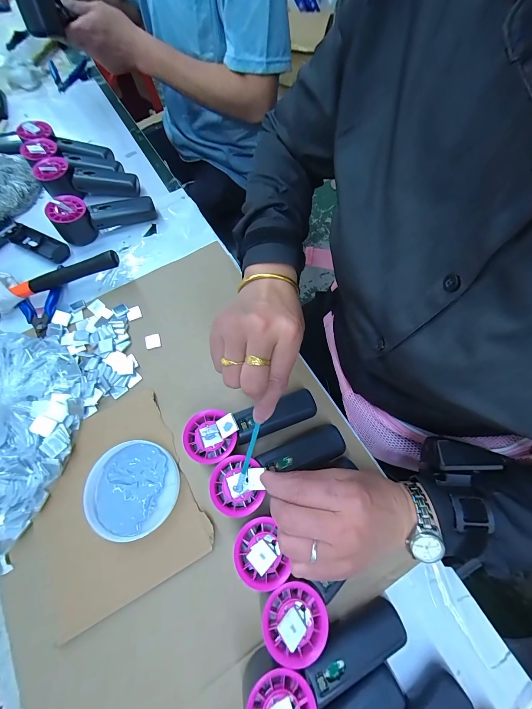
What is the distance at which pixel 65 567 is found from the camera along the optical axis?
0.301 m

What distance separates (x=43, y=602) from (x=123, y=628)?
0.276 ft

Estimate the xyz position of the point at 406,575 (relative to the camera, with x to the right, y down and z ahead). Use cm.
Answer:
(14.9, 23.4, 30.0)

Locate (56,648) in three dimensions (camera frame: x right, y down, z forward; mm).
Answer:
(-200, 281, 270)

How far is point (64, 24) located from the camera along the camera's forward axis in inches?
20.57

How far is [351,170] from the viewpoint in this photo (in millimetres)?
224

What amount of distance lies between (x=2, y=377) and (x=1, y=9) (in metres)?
1.198

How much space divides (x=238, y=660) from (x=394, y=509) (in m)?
0.215

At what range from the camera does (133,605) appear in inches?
11.33

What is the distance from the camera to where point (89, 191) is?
50.7 cm

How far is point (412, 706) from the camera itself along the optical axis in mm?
253

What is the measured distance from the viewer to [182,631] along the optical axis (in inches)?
11.08

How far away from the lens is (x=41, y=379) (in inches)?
13.64

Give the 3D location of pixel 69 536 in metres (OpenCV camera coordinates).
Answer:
(-0.219, 0.203, 0.315)

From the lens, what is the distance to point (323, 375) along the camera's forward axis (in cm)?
48.7

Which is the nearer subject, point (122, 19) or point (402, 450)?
point (402, 450)

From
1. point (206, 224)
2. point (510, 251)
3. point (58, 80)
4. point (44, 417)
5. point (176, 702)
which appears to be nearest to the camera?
point (510, 251)

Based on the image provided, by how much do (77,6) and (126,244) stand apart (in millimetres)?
466

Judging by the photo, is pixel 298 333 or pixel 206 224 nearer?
pixel 298 333

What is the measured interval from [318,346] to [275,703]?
0.402m

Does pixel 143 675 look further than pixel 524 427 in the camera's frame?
Yes

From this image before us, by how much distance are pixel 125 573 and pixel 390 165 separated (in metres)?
0.450

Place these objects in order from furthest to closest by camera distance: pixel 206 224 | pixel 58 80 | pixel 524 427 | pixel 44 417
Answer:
pixel 58 80 > pixel 206 224 > pixel 44 417 > pixel 524 427
